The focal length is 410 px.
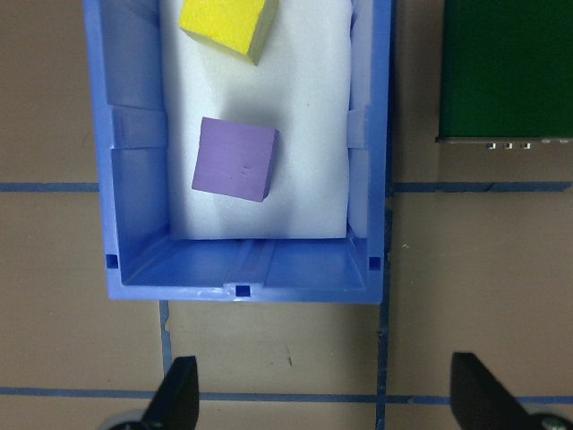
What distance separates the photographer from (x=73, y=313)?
1.533 ft

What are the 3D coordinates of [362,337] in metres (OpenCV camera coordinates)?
(0.079, 0.134, 0.457)

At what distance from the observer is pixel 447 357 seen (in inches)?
17.98

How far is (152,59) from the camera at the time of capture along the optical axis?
0.36 meters

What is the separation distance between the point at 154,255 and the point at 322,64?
0.23 meters

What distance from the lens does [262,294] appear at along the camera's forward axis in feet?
0.99

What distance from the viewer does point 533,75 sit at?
0.33 meters

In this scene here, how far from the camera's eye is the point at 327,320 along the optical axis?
1.493 ft

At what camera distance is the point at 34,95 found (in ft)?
1.39

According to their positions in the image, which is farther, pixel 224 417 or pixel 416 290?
pixel 224 417

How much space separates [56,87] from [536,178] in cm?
49.5

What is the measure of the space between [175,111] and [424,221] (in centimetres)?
27.1

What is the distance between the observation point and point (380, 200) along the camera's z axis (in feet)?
0.95

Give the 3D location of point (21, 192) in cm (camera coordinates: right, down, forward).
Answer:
(-28.9, -2.5, 44.4)

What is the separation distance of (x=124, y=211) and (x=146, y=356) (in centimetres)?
23.2

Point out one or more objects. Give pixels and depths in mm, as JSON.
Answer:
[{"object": "green conveyor", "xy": [510, 67], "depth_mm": 333}, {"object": "yellow block", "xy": [226, 28], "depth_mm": 314}, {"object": "blue bin", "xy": [134, 224], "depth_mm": 329}]

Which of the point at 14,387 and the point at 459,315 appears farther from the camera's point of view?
the point at 14,387

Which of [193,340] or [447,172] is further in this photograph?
[193,340]
